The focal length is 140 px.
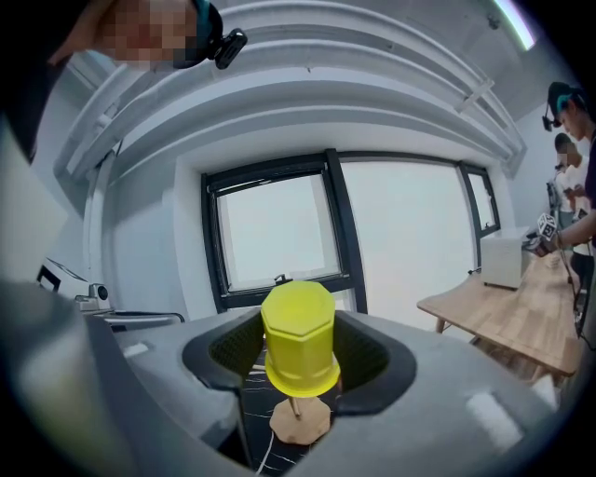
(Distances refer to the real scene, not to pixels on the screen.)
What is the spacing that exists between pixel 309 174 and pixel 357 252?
611 millimetres

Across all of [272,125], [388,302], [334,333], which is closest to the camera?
[334,333]

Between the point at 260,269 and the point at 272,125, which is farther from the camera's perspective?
the point at 260,269

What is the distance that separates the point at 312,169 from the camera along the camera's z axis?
0.891 m

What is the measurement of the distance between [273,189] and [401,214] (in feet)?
3.280

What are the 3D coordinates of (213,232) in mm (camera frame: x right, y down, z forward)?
(-574, -45, 859)

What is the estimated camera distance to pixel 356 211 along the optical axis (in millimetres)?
940

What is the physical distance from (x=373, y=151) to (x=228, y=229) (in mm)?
1273

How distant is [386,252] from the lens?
3.031 ft

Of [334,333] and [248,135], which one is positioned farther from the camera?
[248,135]

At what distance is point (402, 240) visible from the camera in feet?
3.063

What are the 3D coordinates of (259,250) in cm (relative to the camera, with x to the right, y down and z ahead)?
(-27.4, 7.6, 94.5)

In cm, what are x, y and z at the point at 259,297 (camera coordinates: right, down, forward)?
(-25.7, 37.8, 85.1)

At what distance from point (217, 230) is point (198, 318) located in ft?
1.847

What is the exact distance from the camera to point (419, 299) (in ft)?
2.978

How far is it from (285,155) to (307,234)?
0.577m

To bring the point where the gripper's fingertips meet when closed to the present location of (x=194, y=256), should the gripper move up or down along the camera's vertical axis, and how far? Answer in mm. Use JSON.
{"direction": "down", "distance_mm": 48}

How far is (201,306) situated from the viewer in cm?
65.8

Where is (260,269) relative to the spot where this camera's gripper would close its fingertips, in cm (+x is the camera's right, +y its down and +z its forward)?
(-26.2, 15.9, 83.4)

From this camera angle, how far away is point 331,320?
0.079 meters

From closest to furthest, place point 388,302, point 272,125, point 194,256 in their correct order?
point 272,125, point 194,256, point 388,302

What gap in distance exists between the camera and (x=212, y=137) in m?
0.610

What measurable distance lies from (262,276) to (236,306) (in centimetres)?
27.4

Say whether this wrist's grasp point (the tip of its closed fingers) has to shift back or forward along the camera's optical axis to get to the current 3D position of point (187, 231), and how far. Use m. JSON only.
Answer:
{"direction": "forward", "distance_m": 0.566}

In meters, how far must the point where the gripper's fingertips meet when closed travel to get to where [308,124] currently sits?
0.850

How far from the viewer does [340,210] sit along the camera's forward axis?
0.851 m

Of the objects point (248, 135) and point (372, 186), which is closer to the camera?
point (248, 135)
